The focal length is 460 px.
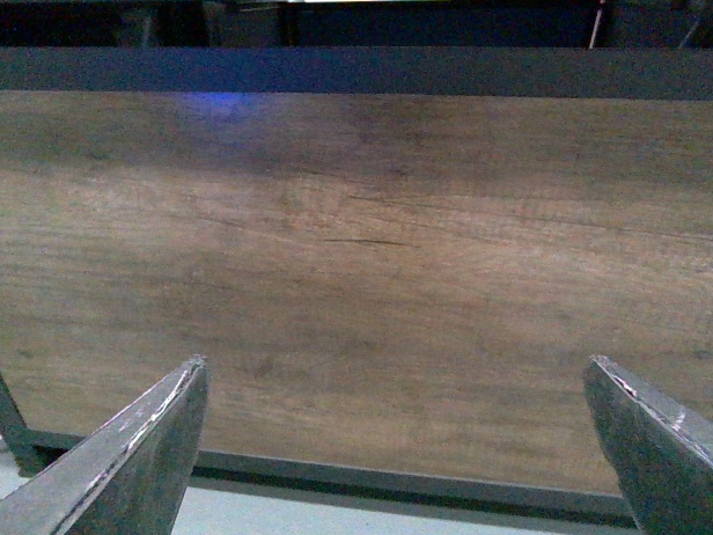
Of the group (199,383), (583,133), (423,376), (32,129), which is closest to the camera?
(199,383)

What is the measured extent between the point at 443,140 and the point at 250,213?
17.7 cm

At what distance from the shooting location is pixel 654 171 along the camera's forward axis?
13.60 inches

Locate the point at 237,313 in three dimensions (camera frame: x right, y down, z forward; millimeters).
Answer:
(-120, 46, 465)

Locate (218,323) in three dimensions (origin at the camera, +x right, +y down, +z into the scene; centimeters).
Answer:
(-14.3, 5.8, 47.4)

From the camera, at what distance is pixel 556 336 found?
429mm

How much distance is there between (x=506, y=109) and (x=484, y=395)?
0.292m

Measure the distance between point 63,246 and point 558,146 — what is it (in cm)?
45.7

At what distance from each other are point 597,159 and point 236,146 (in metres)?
0.283

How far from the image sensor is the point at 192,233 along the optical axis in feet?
1.395

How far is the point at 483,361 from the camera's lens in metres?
0.456

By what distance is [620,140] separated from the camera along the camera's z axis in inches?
13.29

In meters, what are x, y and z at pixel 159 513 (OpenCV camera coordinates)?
(-0.035, 0.044, 0.081)

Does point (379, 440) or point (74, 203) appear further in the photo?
point (379, 440)

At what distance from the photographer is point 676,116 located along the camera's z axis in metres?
0.326

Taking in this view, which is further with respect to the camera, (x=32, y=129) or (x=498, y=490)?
(x=498, y=490)

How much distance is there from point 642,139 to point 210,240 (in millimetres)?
364

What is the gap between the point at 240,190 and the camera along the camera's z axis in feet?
1.308

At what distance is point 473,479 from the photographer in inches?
21.40

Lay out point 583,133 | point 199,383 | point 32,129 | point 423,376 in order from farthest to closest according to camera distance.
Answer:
1. point 423,376
2. point 32,129
3. point 583,133
4. point 199,383

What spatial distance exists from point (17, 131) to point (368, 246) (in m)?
0.319

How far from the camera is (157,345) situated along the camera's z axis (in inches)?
19.75
